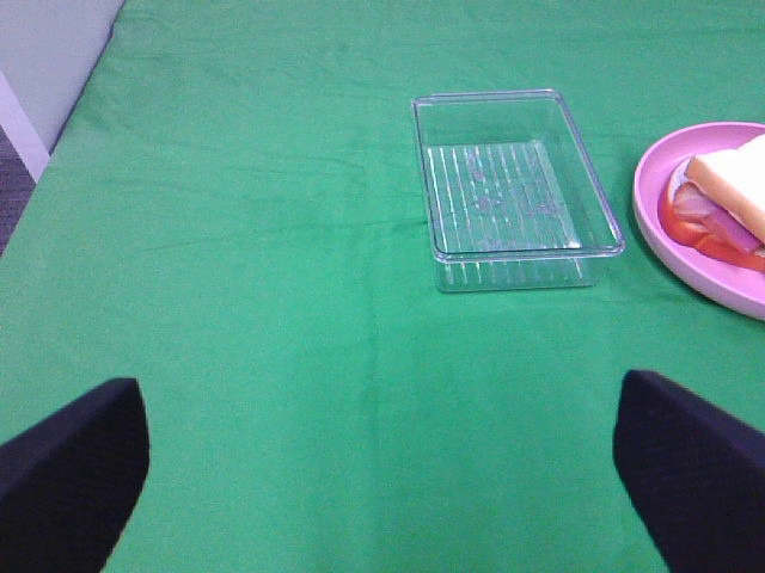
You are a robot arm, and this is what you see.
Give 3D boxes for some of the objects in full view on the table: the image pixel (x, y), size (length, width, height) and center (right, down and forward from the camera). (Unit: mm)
clear plastic container: [515, 197]; [188, 130, 44]; [99, -84, 484] mm

